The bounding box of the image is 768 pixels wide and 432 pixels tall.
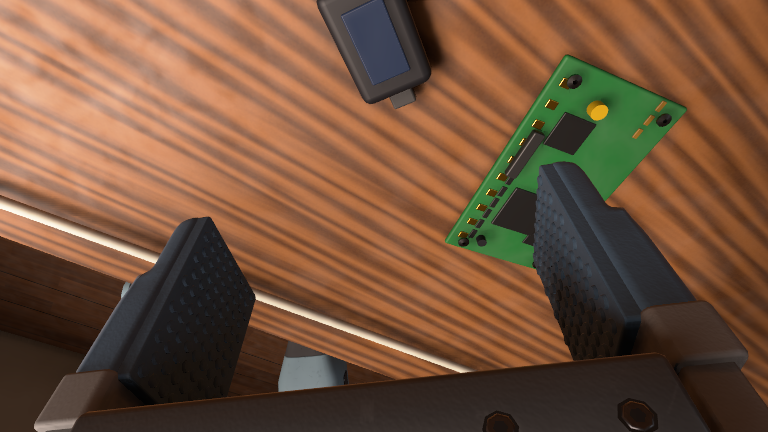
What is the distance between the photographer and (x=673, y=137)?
1.282ft

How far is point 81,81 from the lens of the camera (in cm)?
35.0

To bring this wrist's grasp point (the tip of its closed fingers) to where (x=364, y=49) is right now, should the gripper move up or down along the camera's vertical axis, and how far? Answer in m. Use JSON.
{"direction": "up", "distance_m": 0.130}

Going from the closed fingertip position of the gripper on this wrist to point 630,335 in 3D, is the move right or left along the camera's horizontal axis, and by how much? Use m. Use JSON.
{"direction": "right", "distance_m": 0.046}

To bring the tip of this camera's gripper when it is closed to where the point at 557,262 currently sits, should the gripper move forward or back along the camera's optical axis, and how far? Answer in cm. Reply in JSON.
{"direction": "back", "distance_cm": 2.1}

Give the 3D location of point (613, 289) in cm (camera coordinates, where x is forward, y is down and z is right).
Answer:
(7.9, 1.4, 4.3)

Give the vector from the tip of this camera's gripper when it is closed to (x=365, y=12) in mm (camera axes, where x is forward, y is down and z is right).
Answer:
(162, -149, -12)

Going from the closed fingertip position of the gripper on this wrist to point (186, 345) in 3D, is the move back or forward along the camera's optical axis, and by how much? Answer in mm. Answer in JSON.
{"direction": "back", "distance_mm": 28}

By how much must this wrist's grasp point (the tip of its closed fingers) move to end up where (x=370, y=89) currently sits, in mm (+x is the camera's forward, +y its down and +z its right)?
(200, -107, -9)

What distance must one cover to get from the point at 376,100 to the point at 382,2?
7.3 cm

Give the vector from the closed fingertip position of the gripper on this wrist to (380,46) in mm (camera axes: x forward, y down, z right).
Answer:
(176, -132, -1)

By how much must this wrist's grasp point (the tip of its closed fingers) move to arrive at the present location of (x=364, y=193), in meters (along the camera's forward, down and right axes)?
(0.295, -0.030, -0.019)

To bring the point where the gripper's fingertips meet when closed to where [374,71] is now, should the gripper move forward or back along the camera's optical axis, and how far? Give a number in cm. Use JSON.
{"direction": "forward", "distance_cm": 18.8}

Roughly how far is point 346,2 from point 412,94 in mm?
87

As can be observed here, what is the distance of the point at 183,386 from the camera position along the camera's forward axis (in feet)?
0.33

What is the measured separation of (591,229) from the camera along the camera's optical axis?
0.09 m

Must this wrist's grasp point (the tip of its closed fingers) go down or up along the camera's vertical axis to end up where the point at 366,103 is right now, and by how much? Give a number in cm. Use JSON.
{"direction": "up", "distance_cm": 10.5}

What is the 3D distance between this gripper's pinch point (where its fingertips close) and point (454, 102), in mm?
266

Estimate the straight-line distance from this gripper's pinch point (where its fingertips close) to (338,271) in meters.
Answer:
0.37

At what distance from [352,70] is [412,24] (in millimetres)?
55
